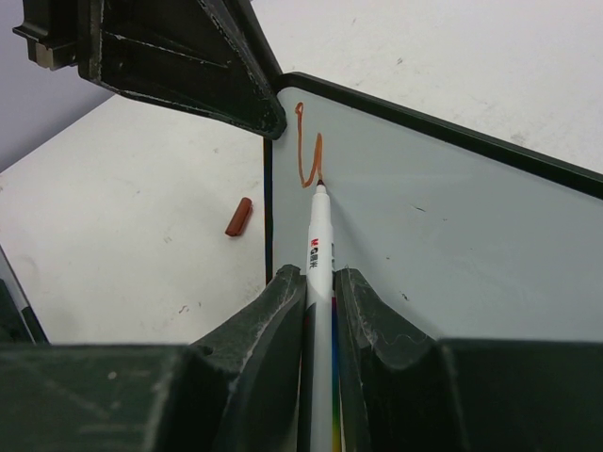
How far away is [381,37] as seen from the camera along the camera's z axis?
0.52 meters

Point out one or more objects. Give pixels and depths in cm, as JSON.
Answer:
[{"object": "cap", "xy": [237, 217], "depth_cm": 40.3}, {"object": "board", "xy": [516, 245], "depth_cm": 13.7}, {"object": "white marker", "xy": [318, 247], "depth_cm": 15.0}]

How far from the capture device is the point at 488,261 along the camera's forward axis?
5.77 inches

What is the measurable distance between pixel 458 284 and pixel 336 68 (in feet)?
1.36

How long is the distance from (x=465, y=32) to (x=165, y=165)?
1.301 feet

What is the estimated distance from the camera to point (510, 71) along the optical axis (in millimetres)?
432

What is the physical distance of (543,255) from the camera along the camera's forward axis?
0.13m

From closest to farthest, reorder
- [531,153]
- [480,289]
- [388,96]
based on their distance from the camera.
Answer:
[531,153] → [480,289] → [388,96]

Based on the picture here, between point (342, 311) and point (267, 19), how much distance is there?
607 millimetres

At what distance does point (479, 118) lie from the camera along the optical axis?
1.337 feet

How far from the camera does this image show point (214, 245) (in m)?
0.40

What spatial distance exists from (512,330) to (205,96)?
6.31 inches

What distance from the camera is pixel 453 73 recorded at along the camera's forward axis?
0.45 metres

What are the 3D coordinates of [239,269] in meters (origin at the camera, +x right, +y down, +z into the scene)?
(-0.056, 0.040, 0.381)

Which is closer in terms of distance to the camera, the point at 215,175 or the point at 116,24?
the point at 116,24

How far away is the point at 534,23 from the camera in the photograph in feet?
1.53

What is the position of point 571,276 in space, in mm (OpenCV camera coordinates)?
(90, 17, 130)

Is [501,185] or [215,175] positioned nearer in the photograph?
[501,185]
